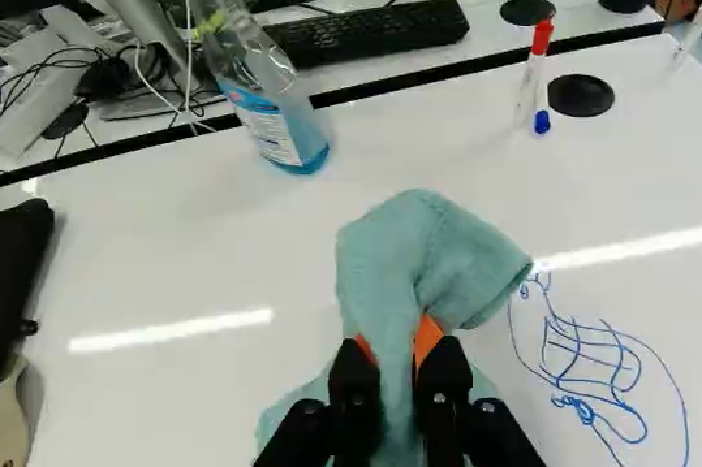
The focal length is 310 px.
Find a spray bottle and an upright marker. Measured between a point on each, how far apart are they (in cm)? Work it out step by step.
Spray bottle: pixel (270, 94), depth ≈ 32.2 cm
Upright marker: pixel (534, 74), depth ≈ 35.3 cm
Difference across the image ≈ 29.2 cm
Depth difference = 35.3 − 32.2 = 3.1 cm
Distance = √(difference across the image² + depth difference²) = √(29.2² + 3.1²) = 29.4 cm
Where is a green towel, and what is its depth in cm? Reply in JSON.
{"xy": [417, 256], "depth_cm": 14.8}
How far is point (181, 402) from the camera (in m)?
0.307
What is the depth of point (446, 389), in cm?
12.9
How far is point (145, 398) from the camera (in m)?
0.313
